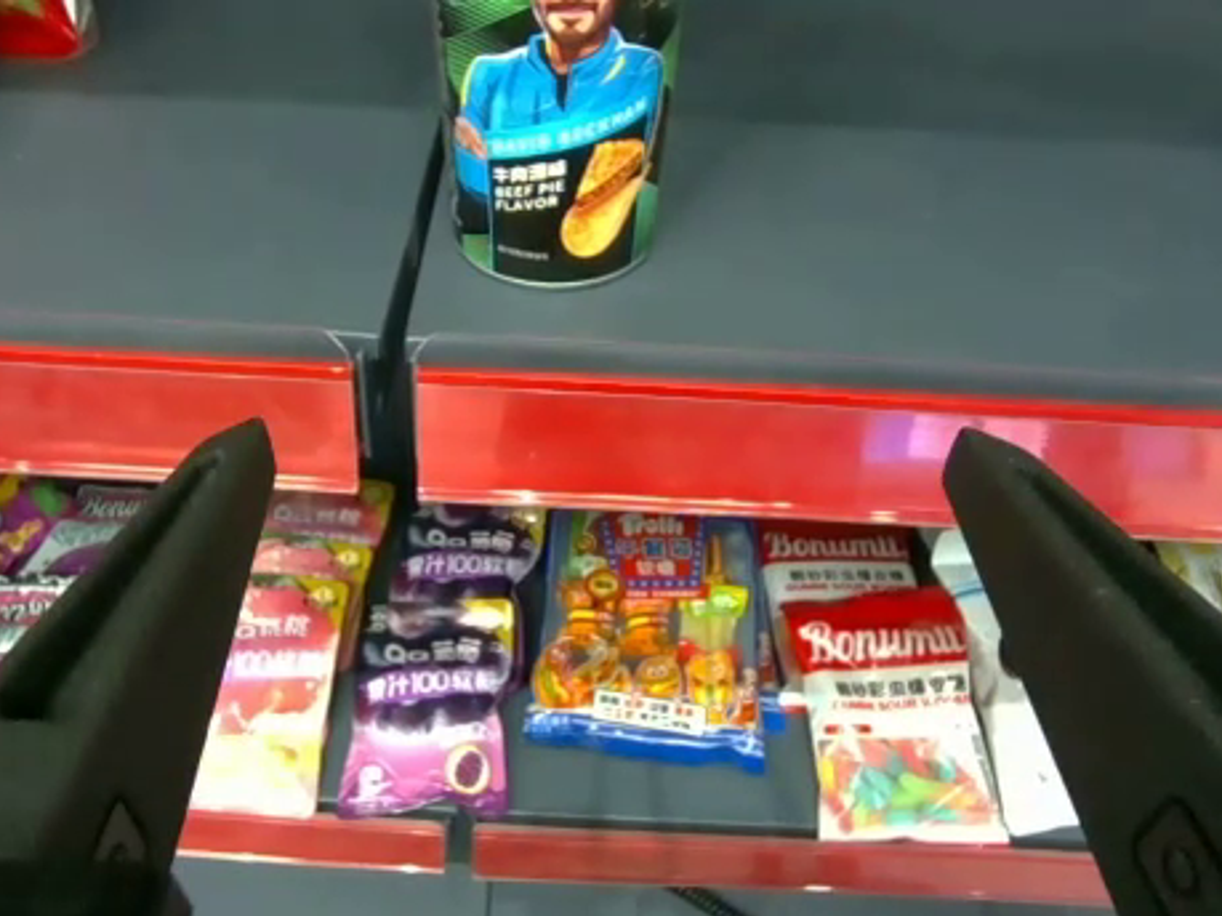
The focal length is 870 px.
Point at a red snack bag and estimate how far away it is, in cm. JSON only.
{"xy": [879, 643], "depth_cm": 60.3}
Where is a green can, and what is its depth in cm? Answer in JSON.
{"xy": [560, 65], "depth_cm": 21.3}
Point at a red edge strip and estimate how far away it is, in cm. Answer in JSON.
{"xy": [525, 853], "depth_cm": 57.0}
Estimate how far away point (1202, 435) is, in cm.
24.2
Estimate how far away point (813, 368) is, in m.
0.24
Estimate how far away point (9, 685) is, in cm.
7.9
